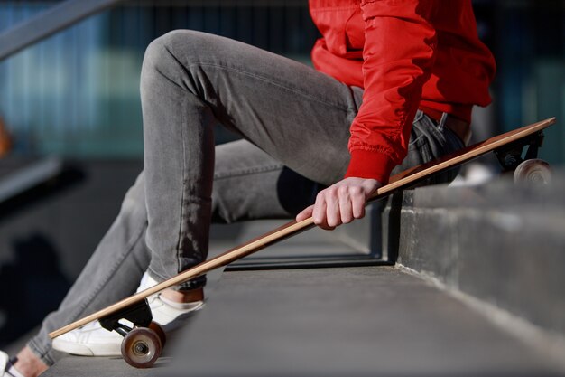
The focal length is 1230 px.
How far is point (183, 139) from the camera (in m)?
2.233
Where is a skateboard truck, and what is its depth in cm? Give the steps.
Location: (137, 334)
Opposite edges: (123, 309), (153, 362)
Size in pixels = sqrt((153 - 123)^2 + (362 - 309)^2) = 61 px
Real size ≈ 10.9 cm
Distance from the camera = focal length * real size / size in pixels = 1230 * 10.9 / 61 = 219.8 cm
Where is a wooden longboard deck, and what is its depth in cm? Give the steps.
Location: (309, 222)
Opposite edges: (49, 334), (554, 117)
Size in pixels = sqrt((554 - 49)^2 + (334 - 117)^2) = 550 px
Real size ≈ 94.9 cm
Distance from the camera = focal length * real size / size in pixels = 1230 * 94.9 / 550 = 212.2 cm
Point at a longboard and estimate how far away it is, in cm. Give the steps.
Location: (135, 306)
Opposite edges: (52, 338), (554, 121)
Size in pixels = sqrt((554 - 52)^2 + (338 - 121)^2) = 547 px
Real size ≈ 97.0 cm
Distance from the camera = focal length * real size / size in pixels = 1230 * 97.0 / 547 = 218.1 cm
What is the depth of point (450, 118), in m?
2.417
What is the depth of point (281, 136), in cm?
231.4
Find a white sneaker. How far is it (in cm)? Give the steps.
Location: (114, 340)
Opposite edges: (56, 349), (202, 302)
Size in pixels = sqrt((202 - 56)^2 + (349 - 302)^2) = 153 px
Real size ≈ 29.2 cm
Distance from the camera = focal length * real size / size in pixels = 1230 * 29.2 / 153 = 234.7 cm
